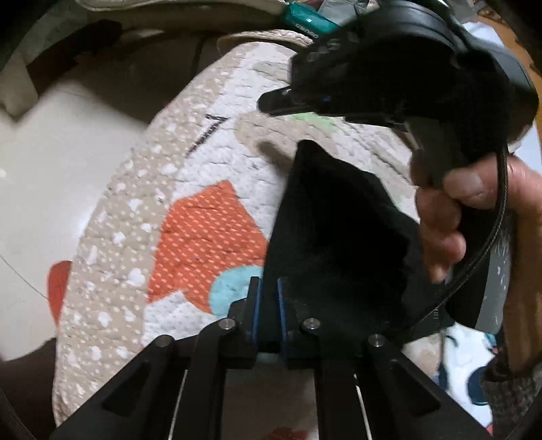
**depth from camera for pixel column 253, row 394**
roughly 4.4 in

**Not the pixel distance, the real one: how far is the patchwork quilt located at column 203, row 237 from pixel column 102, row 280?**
roughly 3.5 in

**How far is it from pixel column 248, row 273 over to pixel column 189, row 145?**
roughly 4.8 in

